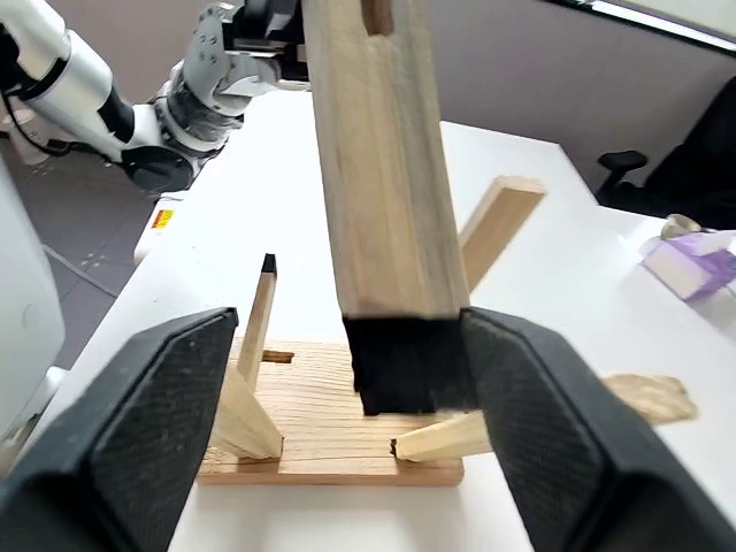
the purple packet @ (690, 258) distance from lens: 552 mm
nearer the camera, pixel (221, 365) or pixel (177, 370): Pixel (177, 370)
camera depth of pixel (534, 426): 65 mm
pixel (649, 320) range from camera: 534 mm
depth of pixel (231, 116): 346 mm
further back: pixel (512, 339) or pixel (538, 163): Pixel (538, 163)
